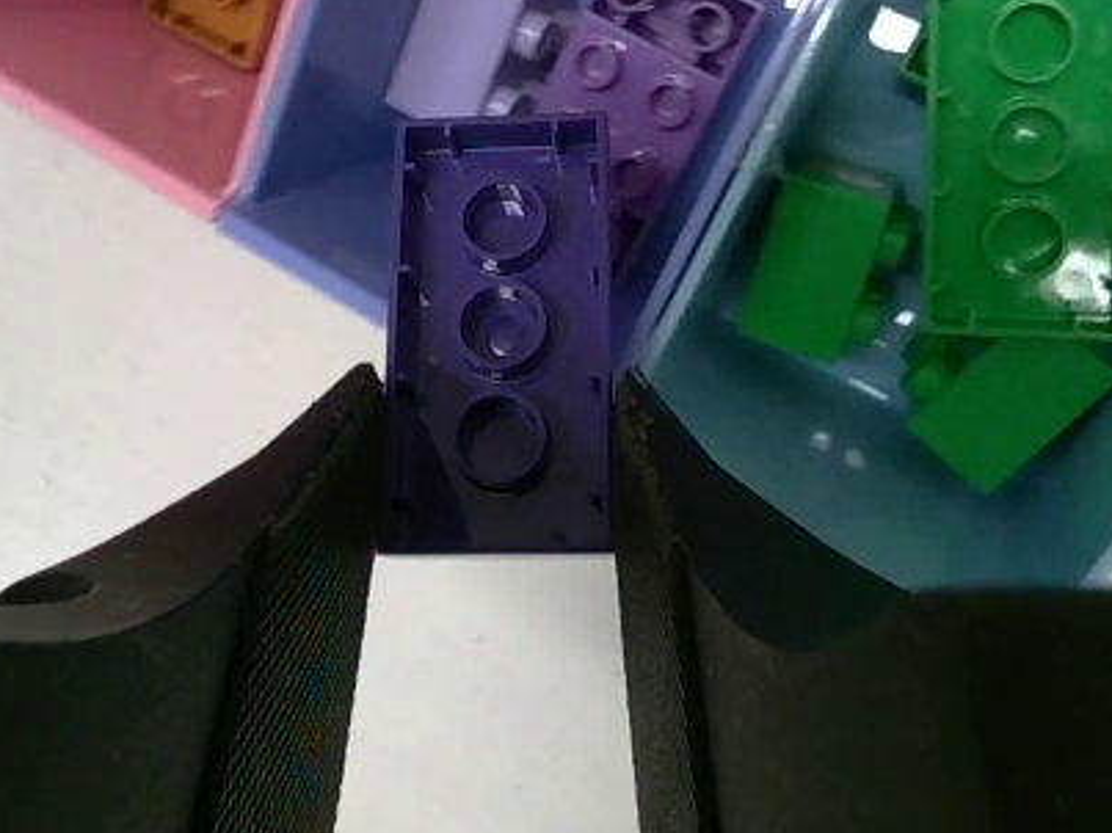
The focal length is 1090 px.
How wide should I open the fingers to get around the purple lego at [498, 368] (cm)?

about 3.0 cm

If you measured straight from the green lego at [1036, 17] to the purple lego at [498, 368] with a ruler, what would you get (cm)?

about 10.3 cm

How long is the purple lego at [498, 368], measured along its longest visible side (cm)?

about 6.1 cm

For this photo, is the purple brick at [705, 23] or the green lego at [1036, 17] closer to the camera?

the green lego

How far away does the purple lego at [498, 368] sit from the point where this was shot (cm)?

about 14.7 cm

